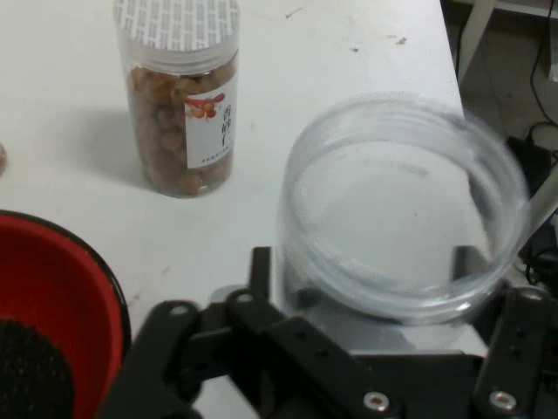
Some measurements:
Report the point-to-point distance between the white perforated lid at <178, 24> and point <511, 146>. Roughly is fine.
The 3D distance between the white perforated lid at <178, 24> and point <511, 146> comes to 103 centimeters.

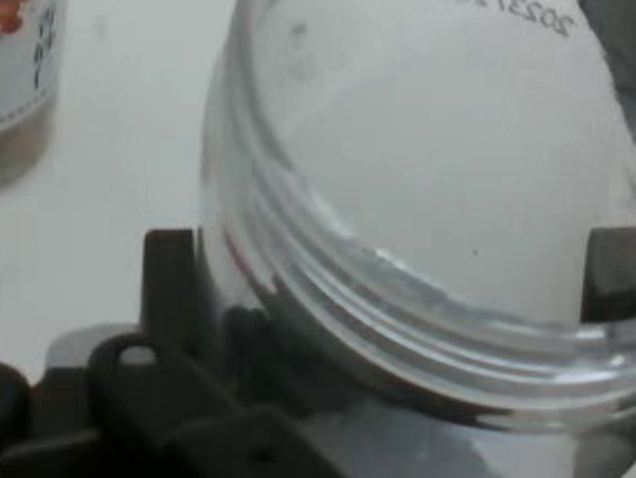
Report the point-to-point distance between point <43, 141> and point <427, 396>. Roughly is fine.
The 3D distance between point <43, 141> and point <427, 396> comes to 25 centimeters.

